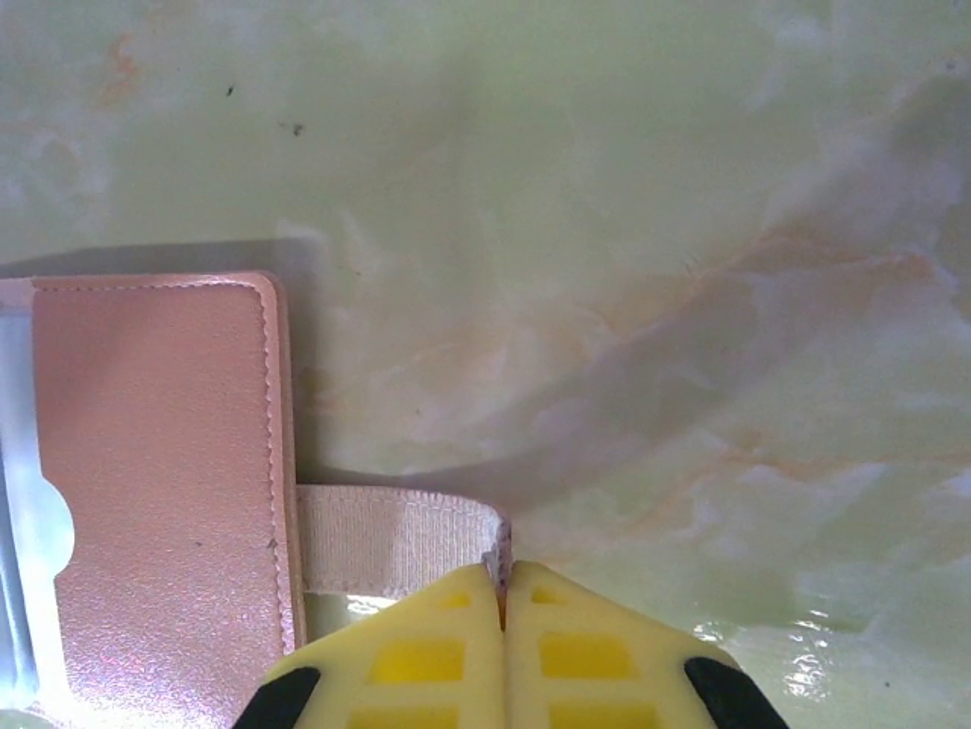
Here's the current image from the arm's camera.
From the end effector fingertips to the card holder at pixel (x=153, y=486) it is 3.0 inches.
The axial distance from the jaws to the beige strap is 0.9 inches.
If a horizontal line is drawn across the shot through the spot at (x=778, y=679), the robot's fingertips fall above it.
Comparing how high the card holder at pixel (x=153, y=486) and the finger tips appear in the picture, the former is higher.
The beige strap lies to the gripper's left.
